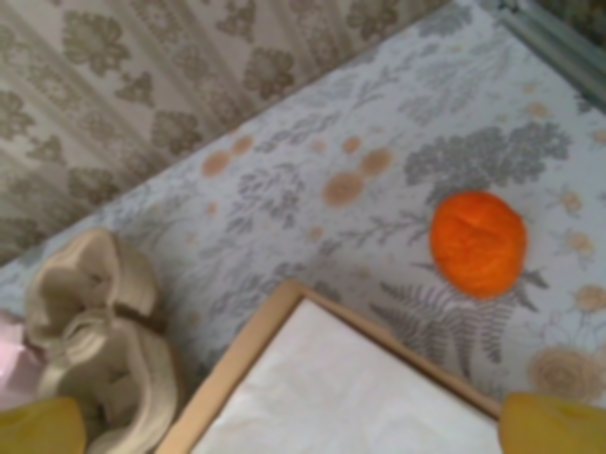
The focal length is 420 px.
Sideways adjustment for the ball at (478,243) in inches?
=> 5.0 in right.
